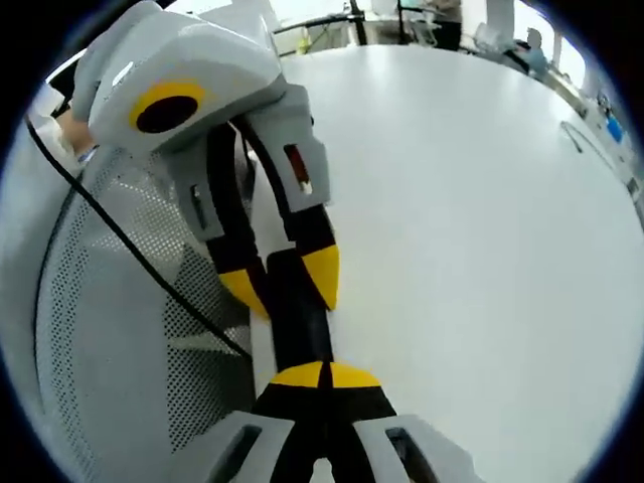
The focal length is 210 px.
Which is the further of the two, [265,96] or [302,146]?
[302,146]

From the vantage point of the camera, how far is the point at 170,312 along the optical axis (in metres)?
0.159

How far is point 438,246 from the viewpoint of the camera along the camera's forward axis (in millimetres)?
144

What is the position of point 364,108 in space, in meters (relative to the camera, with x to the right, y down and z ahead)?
(0.054, -0.197, 0.220)

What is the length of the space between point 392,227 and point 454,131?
0.164 m

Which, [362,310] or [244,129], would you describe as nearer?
[244,129]

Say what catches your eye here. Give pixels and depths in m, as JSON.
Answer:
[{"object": "remote", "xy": [299, 324], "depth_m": 0.129}, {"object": "table", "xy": [482, 253], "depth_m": 0.134}]

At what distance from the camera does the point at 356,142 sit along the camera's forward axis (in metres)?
0.197

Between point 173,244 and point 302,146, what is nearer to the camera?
point 302,146

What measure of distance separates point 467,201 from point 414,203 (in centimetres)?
5.3

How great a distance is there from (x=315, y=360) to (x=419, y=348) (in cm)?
6.9

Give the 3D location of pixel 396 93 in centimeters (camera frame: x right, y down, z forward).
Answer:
(10.8, -24.4, 22.5)

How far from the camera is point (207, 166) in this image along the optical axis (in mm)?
93

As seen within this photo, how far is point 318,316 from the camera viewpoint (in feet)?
0.429

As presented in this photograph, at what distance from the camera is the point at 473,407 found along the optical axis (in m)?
0.097

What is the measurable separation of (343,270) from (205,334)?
13.7 centimetres

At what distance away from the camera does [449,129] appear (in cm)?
18.3

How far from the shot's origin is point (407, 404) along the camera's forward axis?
0.366 feet
